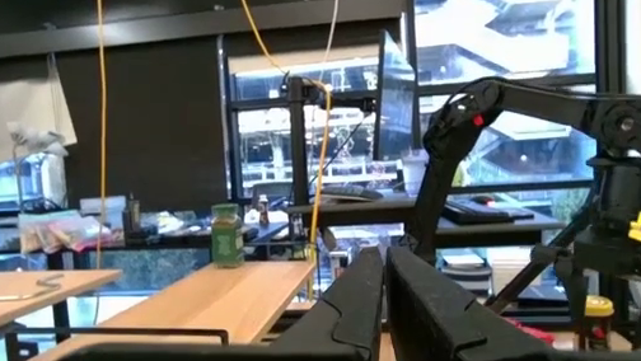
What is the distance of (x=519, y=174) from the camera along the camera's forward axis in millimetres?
3195

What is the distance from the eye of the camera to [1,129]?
134.90 inches

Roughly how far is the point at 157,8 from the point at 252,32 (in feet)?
2.526

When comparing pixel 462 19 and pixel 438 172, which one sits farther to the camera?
pixel 462 19

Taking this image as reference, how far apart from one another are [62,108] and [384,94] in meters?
3.075

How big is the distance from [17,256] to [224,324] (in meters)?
2.688

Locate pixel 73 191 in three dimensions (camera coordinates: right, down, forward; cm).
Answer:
(-198.2, 8.8, 335.4)

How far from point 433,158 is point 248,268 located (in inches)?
14.20

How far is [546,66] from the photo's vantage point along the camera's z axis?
315.5cm

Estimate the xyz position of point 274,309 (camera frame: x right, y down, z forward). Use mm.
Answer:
(-56, 156, 495)

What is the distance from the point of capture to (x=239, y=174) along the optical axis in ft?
10.679

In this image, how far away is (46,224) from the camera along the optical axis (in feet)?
7.631

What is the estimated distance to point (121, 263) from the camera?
8.329 ft

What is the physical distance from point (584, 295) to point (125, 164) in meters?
3.383

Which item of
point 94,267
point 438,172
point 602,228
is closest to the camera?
point 602,228

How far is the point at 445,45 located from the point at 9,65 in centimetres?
349.2

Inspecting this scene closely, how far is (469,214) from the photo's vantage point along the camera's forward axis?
120.4 cm

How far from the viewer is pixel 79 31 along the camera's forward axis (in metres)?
3.328

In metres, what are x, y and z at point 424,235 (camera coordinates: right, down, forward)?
(0.184, 0.098, 0.718)

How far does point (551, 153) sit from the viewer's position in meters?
3.169

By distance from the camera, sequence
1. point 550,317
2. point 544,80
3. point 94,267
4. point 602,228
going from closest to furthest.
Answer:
point 602,228 → point 550,317 → point 94,267 → point 544,80

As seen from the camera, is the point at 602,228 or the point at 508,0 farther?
the point at 508,0

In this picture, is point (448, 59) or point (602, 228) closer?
point (602, 228)
